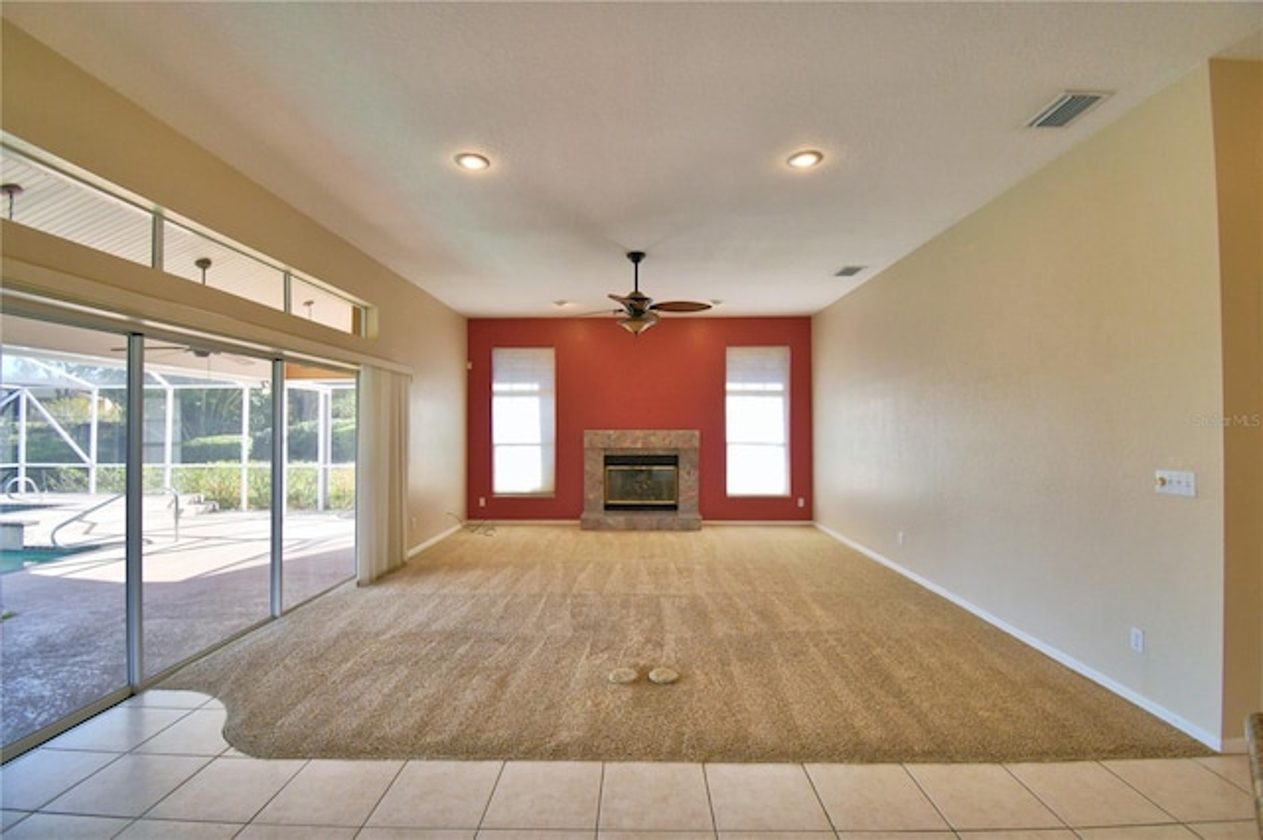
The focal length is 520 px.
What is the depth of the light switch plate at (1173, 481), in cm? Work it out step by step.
Edge pixels: (1154, 482), (1196, 484)
True size ~ 19.7 cm
Size in pixels = sqrt((1196 - 1154)**2 + (484 - 482)**2) = 42 px
Depth = focal length * true size / size in pixels = 520 * 19.7 / 42 = 243.9 cm
